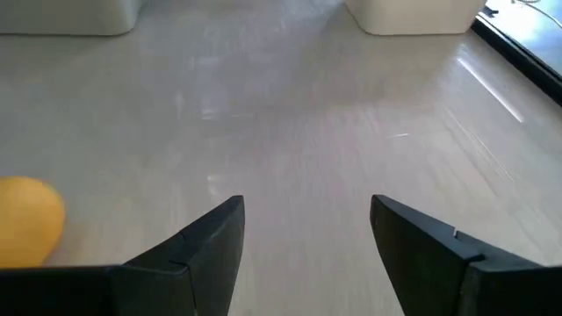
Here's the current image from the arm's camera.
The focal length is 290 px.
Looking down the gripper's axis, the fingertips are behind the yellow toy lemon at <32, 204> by 5.5 cm.
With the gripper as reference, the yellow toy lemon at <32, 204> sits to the left.
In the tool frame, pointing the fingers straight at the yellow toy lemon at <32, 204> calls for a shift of 16.6 cm left and 3.2 cm down.
